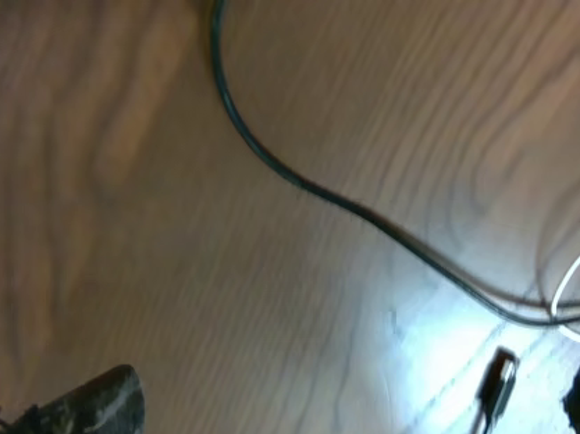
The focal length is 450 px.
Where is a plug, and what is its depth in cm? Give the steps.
Position in the image: (498, 381)
Endpoints: (485, 416), (510, 352)
Size in pixels = √((510 − 485)² + (416 − 352)²) = 69 px
Physical size ≈ 4.6 cm
Depth = focal length × physical size / size in pixels = 450 × 4.6 / 69 = 30.0 cm
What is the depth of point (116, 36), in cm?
21.7
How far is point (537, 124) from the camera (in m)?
0.24
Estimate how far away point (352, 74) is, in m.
0.23
